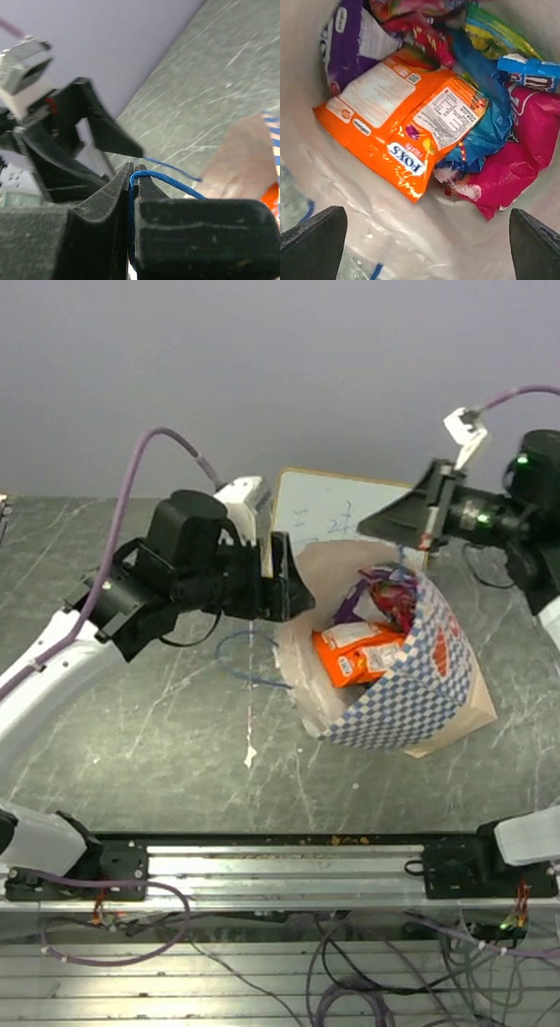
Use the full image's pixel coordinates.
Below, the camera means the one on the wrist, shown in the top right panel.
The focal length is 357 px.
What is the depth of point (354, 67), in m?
0.371
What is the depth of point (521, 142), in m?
0.407
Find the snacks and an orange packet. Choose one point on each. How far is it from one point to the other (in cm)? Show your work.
Snacks: at (414, 116), depth ≈ 35.8 cm
Orange packet: at (396, 121), depth ≈ 35.3 cm
Offset across the image ≈ 1.8 cm
Depth offset = 35.8 - 35.3 = 0.5 cm
Straight-line distance = sqrt(offset across the image^2 + depth offset^2) = sqrt(1.8^2 + 0.5^2) = 1.9 cm
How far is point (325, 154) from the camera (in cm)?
31.7
